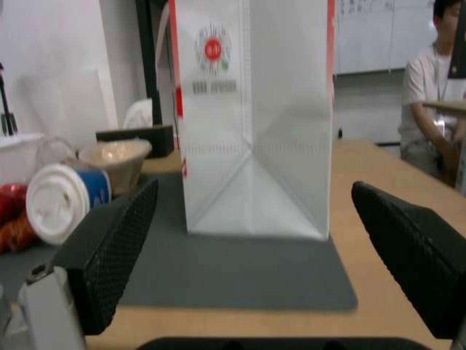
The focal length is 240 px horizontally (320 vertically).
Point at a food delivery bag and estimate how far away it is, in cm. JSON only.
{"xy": [252, 121], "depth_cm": 29.1}
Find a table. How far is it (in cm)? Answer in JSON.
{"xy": [394, 176], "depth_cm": 43.0}
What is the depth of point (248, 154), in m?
0.299
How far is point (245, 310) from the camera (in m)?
0.207
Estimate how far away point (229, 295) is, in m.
0.224
